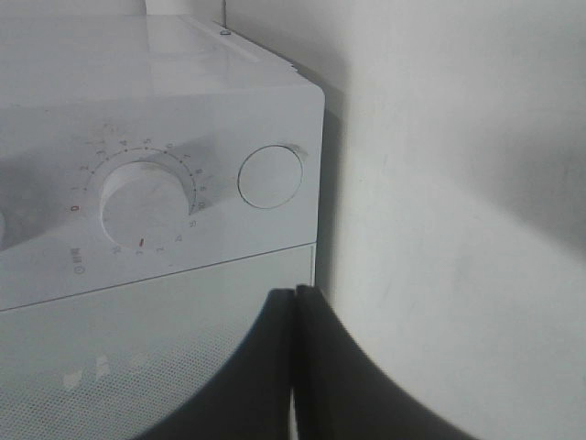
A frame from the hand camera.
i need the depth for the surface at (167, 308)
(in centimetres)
24.3 cm
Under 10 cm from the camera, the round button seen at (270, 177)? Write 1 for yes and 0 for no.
0
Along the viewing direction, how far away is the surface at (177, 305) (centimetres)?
24.5 cm
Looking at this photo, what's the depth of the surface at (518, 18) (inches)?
5.1 in
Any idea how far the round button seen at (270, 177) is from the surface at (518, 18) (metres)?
0.132 m
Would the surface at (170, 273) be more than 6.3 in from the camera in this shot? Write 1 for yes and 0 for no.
1
